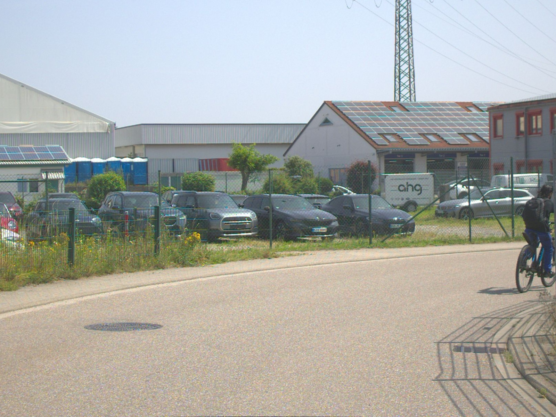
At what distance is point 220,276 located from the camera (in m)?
19.9

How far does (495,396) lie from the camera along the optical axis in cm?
905

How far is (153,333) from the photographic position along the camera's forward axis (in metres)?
12.6

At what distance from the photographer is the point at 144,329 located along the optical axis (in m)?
12.9

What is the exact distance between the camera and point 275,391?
9096 mm

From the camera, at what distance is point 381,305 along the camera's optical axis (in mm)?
15870

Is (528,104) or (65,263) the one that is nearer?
(65,263)

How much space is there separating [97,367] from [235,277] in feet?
31.6

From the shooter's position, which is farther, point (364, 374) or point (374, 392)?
point (364, 374)

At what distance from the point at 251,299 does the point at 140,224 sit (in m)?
6.09

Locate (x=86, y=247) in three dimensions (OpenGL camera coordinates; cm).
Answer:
(-302, -61, -1868)

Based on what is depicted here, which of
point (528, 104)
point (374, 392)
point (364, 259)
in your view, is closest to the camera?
point (374, 392)

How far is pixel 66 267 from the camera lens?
60.1ft

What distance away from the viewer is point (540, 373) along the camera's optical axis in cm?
1007

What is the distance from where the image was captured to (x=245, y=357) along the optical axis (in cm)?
1095

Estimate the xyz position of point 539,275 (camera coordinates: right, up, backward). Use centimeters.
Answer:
(389, -98, -1780)

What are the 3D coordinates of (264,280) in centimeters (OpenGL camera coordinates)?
(-22, -117, -1950)

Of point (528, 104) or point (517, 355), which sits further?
point (528, 104)

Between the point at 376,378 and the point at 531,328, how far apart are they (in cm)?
388

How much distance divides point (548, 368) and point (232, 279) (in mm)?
9571

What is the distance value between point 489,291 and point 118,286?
5.62m

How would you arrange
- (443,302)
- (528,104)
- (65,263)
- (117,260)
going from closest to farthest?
(443,302) < (65,263) < (117,260) < (528,104)

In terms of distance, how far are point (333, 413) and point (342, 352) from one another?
3.08 meters
